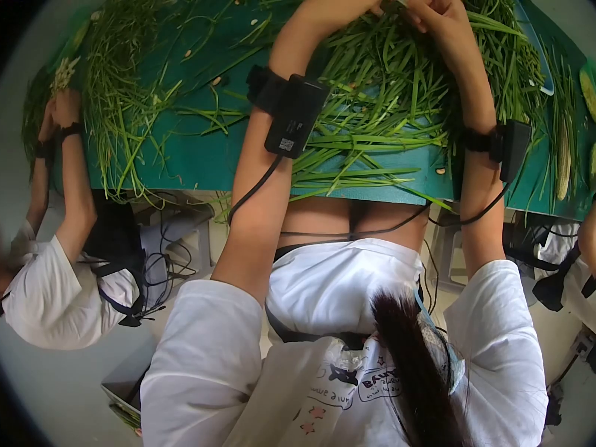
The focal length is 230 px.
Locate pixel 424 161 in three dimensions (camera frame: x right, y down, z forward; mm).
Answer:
(165, -82, 260)

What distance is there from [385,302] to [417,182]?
162 mm

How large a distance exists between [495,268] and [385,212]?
0.271 metres

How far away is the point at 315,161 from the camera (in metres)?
0.269

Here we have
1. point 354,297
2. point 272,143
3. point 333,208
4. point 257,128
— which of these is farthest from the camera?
point 333,208

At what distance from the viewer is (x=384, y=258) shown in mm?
395

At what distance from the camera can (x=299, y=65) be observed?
16.7cm

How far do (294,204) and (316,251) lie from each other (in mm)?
101

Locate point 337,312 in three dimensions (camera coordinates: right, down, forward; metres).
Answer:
(0.064, 0.148, 0.356)

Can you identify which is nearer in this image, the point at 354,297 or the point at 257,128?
the point at 257,128

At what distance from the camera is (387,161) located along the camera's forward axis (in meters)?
0.270

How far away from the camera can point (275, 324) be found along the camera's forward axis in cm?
40.9

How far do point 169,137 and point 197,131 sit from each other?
0.186 feet

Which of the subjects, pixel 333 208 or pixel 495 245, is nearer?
pixel 495 245

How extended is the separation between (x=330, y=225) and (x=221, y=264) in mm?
293

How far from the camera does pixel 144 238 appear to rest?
2.258 feet

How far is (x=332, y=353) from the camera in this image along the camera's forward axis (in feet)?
0.660

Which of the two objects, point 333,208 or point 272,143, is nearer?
point 272,143

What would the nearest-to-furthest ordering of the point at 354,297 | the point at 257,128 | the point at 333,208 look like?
the point at 257,128, the point at 354,297, the point at 333,208

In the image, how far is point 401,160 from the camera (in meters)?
0.266

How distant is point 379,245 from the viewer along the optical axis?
16.91 inches

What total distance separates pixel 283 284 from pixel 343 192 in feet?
0.704

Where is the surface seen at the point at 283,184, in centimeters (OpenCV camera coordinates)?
(-1.6, -4.2, 24.5)
